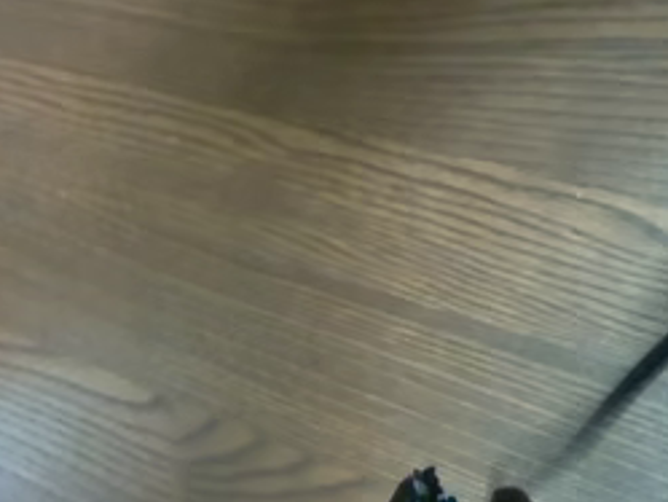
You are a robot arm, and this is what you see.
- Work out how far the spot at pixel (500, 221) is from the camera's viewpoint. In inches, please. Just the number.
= 15.7
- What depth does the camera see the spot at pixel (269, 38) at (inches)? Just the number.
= 18.3
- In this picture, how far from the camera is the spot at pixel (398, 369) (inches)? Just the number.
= 16.8
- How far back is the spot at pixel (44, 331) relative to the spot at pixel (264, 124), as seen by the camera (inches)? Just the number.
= 3.3
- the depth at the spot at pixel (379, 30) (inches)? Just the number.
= 16.9
